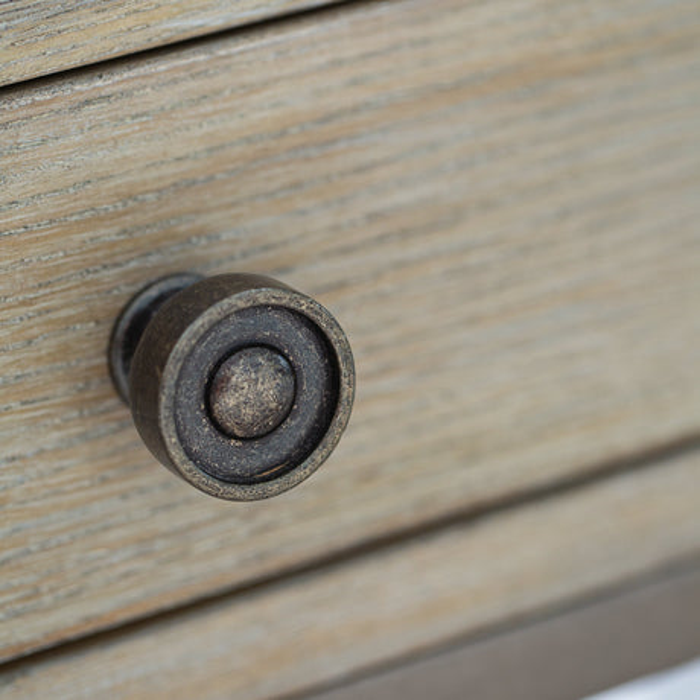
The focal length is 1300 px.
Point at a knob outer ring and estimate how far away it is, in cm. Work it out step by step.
Pixel: (178, 346)
Edges: (130, 397), (349, 344)
Span in pixels = √((349 − 130)² + (397 − 344)²) = 225 px
True span ≈ 3.4 cm
Depth = focal length × true span / span in pixels = 1300 × 3.4 / 225 = 19.6 cm
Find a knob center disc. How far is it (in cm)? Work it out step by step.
Pixel: (251, 393)
Edges: (225, 432), (277, 352)
Span in pixels = √((277 − 225)² + (432 − 352)²) = 95 px
True span ≈ 1.4 cm
Depth = focal length × true span / span in pixels = 1300 × 1.4 / 95 = 19.2 cm
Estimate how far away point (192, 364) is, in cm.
19.3
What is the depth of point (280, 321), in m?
0.196
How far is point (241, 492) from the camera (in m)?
0.195
